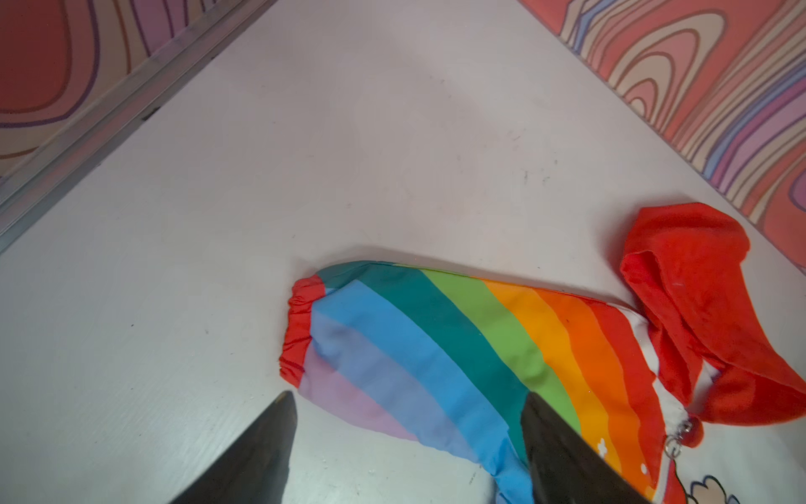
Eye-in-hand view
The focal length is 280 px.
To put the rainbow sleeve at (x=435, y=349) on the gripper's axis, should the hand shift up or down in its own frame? Down.
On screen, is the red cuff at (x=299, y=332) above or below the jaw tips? Above.
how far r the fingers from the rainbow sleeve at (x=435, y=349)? 151 millimetres.
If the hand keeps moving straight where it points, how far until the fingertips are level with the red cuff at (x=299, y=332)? 109 millimetres.
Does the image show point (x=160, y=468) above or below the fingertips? Below.
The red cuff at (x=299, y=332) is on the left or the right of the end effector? Left.
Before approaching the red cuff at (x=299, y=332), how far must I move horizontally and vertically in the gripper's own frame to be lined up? 82 millimetres left; 69 millimetres down.
